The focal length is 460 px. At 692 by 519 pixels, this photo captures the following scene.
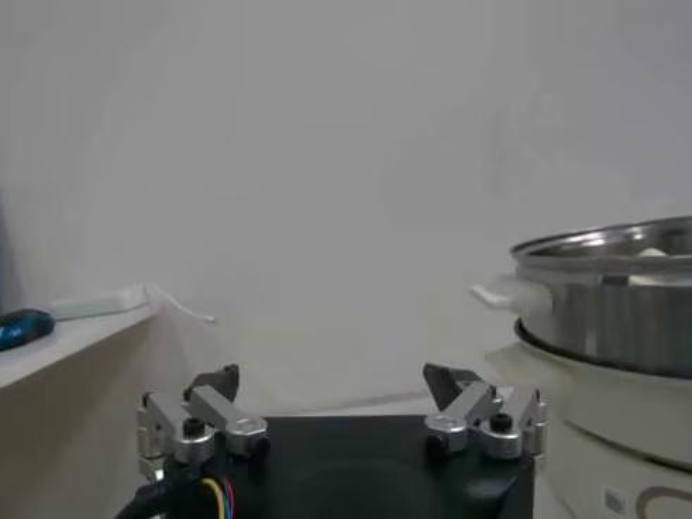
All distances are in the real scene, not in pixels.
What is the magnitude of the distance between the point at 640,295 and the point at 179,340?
61.2 cm

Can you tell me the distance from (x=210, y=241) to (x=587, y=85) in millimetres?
562

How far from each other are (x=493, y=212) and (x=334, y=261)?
23.3 centimetres

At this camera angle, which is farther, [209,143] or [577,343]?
[209,143]

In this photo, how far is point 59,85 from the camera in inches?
26.28

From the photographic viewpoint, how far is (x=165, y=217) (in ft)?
2.24

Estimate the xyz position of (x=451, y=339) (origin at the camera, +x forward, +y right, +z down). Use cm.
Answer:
(69.0, 15.3, 11.6)

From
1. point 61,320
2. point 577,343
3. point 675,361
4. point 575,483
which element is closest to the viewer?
point 675,361

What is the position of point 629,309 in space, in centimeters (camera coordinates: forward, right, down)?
(29.3, 17.1, 3.0)

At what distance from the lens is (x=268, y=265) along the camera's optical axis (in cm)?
68.6

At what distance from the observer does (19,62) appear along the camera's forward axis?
66.7 cm

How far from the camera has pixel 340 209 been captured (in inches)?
26.43

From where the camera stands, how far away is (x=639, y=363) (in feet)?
0.97

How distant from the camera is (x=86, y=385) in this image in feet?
2.35

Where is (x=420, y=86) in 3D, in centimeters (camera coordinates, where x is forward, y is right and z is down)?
(64.7, 10.1, -23.7)

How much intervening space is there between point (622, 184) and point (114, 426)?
84.1 centimetres

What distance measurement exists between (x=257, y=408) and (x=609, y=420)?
52.2 centimetres

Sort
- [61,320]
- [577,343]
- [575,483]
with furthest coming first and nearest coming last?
1. [61,320]
2. [575,483]
3. [577,343]

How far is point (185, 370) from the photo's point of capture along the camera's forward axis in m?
0.71

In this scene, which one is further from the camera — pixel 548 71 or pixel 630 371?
pixel 548 71

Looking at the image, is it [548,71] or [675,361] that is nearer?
[675,361]

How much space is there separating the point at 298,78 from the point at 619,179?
1.508 ft

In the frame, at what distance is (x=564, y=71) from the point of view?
63.7cm
